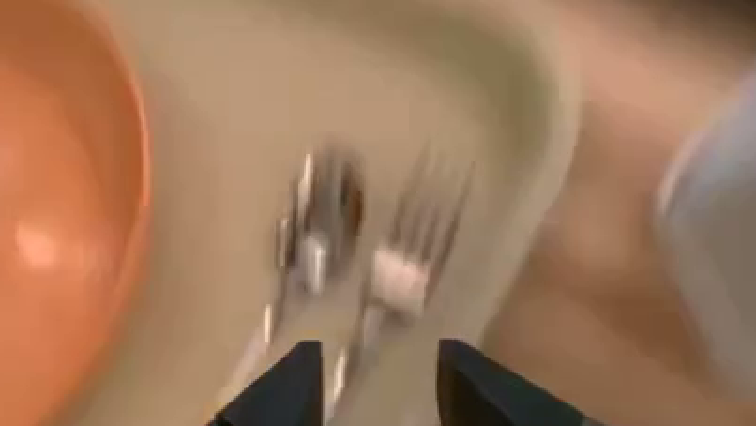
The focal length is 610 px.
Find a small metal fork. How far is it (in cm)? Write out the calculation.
Location: (413, 252)
Endpoints: (366, 279), (426, 302)
Size in pixels = sqrt((426 - 366)**2 + (302 - 279)**2) = 64 px
True size ~ 2.7 cm
Depth = focal length * true size / size in pixels = 610 * 2.7 / 64 = 25.7 cm
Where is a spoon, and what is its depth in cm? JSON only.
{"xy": [321, 222], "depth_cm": 27.4}
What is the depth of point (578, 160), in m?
0.259
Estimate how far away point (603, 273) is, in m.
0.244
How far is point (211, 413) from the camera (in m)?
0.259
